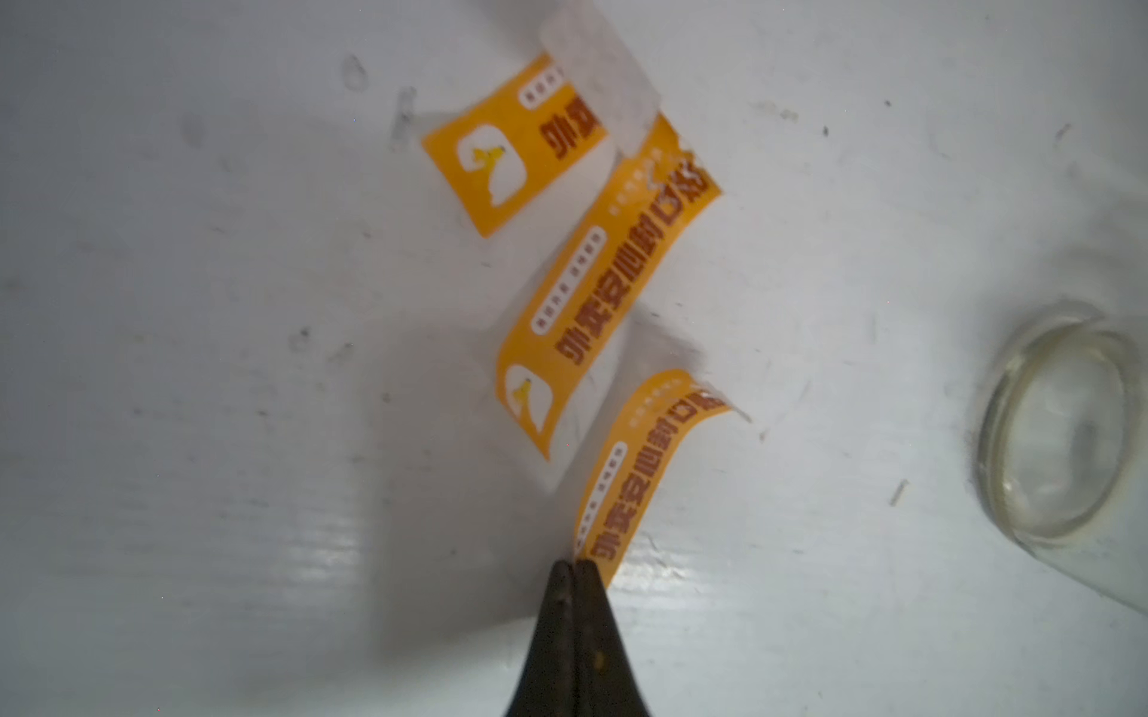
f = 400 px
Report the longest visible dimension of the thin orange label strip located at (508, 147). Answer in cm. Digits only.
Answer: 3.2
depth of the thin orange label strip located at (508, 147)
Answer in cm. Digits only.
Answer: 8.2
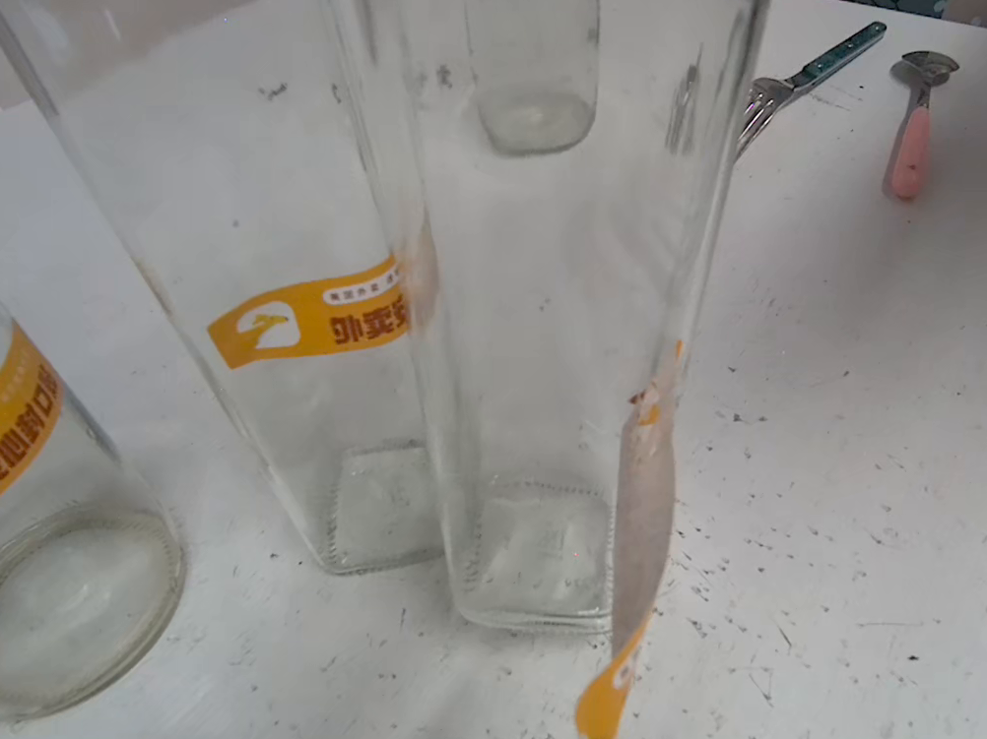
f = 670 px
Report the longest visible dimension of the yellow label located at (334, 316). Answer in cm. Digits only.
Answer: 4.1
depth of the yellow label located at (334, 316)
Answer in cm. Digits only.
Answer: 14.7
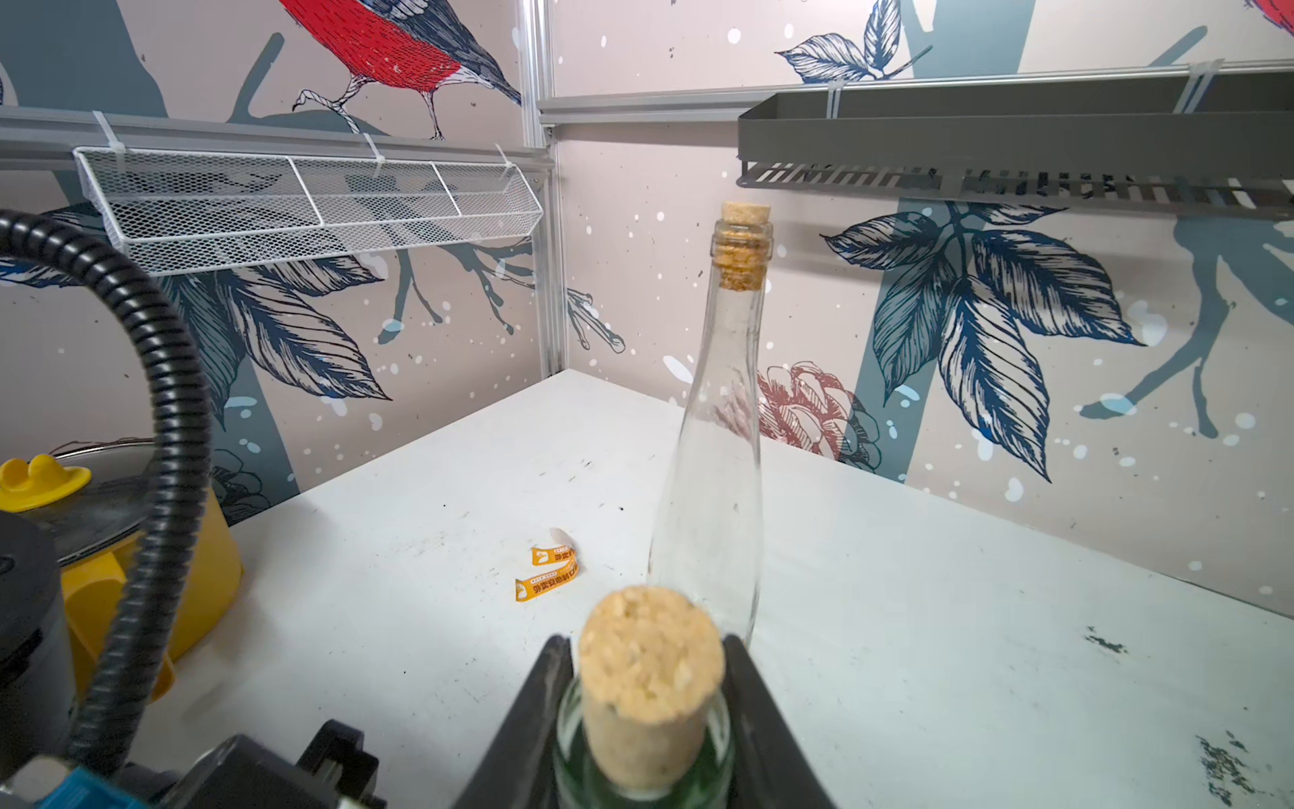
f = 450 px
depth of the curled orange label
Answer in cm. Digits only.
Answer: 43.3
